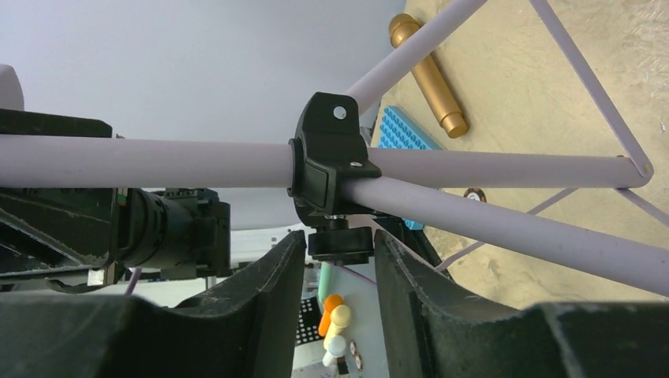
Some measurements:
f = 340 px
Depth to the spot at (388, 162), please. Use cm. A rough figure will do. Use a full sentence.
In this image, the depth of the spot at (388, 162) is roughly 15 centimeters.
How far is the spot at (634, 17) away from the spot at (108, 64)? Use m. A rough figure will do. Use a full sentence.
The distance from the spot at (634, 17) to the spot at (108, 64) is 0.69 meters.
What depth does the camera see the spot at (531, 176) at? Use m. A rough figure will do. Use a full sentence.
The spot at (531, 176) has a depth from the camera of 0.18 meters.
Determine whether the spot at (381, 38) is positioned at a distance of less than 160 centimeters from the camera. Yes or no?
yes
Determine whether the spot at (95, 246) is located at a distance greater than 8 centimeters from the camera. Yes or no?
yes
